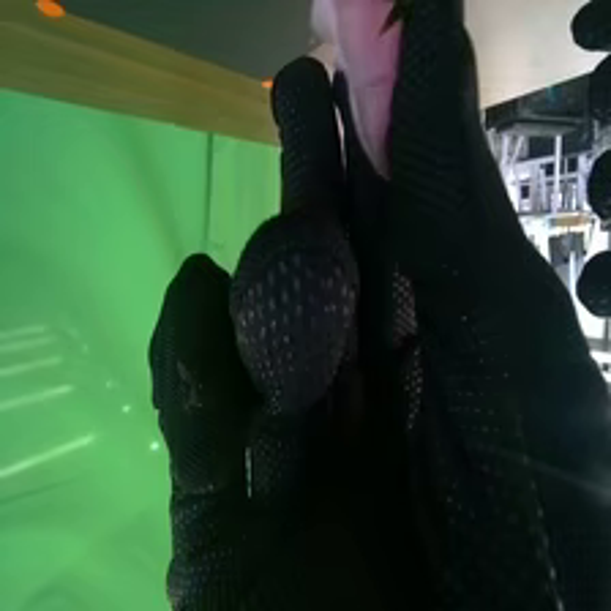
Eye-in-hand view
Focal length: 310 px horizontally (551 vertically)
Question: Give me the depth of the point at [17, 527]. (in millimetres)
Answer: The point at [17, 527] sits about 744 millimetres away.

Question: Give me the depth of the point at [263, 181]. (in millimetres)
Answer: The point at [263, 181] sits about 1233 millimetres away.

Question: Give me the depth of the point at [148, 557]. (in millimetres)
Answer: The point at [148, 557] sits about 985 millimetres away.

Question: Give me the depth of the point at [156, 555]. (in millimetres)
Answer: The point at [156, 555] sits about 1003 millimetres away.

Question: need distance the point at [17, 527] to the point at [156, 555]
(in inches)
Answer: I'd say 14.5 inches.

